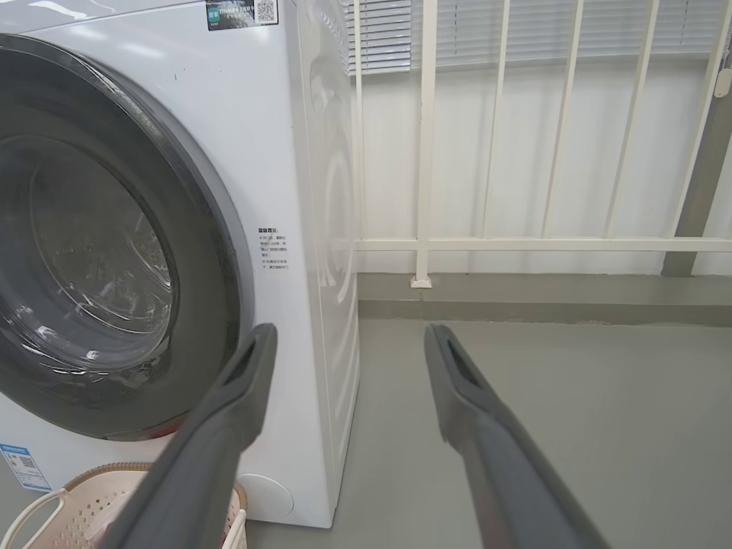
Let me know the depth of the white railing @ column 576, row 245. Use metres.
=> 1.31 m
how far away is the low grey kerb @ column 576, row 299 from the camera in this shot
Use metres.
=> 1.24 m
How far does the surface at column 573, row 472 lie from the point of view of this shot (metres)?
=> 0.69 m
How far does the surface at column 706, row 221 lie from the point of view of this shot (metres)?
=> 1.31 m
How far is the surface at column 496, row 258 from where the picture was taken (metres)?
=> 1.48 m
Range to the surface at column 387, row 73 (metres)?
=> 1.28 m
